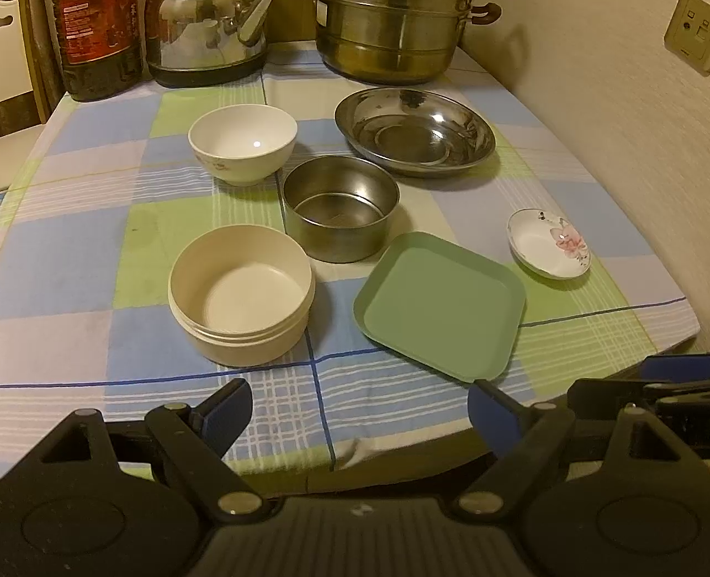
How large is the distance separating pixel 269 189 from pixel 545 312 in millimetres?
327

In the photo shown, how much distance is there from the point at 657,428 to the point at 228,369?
11.71 inches

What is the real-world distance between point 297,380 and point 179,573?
0.277 metres

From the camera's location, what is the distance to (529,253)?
0.421 metres

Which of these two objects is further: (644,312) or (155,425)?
(644,312)

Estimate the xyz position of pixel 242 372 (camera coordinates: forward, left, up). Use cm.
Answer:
(31.4, 8.9, -6.6)

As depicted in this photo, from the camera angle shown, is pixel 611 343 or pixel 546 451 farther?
pixel 611 343

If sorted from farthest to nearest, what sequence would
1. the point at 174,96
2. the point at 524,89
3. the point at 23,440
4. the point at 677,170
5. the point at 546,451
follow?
the point at 524,89 → the point at 174,96 → the point at 677,170 → the point at 23,440 → the point at 546,451

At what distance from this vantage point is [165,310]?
34.0 centimetres

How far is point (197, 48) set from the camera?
55.4 cm

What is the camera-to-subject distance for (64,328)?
31.1 centimetres

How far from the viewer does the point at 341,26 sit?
57.3 centimetres

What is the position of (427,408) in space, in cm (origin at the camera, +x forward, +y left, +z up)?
(30.7, -5.6, -9.3)

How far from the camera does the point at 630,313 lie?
1.259ft

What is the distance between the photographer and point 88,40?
0.473 meters

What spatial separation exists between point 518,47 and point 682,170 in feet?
1.411

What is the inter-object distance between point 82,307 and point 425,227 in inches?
14.08

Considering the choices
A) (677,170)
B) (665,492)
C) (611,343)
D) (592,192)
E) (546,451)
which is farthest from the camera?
(592,192)

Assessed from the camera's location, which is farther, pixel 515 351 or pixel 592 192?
pixel 592 192

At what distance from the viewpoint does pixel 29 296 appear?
0.323 meters

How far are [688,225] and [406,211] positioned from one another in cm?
37.7

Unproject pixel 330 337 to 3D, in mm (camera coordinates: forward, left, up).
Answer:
(341, 20, -40)

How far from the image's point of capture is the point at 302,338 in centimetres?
33.8
